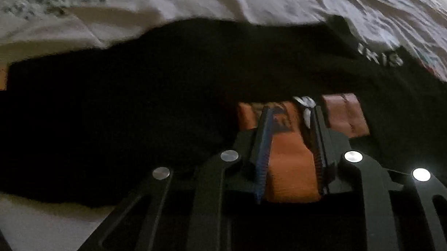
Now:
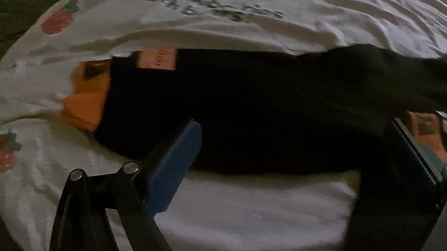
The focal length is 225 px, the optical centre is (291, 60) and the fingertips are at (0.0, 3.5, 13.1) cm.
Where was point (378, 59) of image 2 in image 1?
[212, 36]
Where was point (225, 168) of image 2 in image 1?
[35, 194]
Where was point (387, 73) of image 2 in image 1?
[221, 53]
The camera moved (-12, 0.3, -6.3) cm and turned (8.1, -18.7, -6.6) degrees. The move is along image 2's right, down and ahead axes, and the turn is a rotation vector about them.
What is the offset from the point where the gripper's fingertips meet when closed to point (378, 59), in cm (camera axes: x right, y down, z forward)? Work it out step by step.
Same point in image 1: (212, 36)
Lens distortion: too large to triangulate
Depth by eye ≈ 27.4 cm
Right of the camera ≈ 11.2 cm
Down from the camera ≈ -0.1 cm
From the fingertips = (right, down, depth) − fingertips = (11.2, -0.1, 27.4) − (0.0, 3.5, 13.1) = (11.2, -3.6, 14.3) cm
Is that point where the fingertips would close? no
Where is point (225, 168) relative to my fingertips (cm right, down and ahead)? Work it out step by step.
Same point in image 1: (35, 194)
Lens distortion: too large to triangulate
Depth by eye ≈ 16.4 cm
Right of the camera ≈ -5.4 cm
Down from the camera ≈ 8.9 cm
From the fingertips = (right, down, depth) − fingertips = (-5.4, 8.9, 16.4) − (0.0, 3.5, 13.1) = (-5.4, 5.4, 3.3) cm
Is that point where the fingertips would close? no
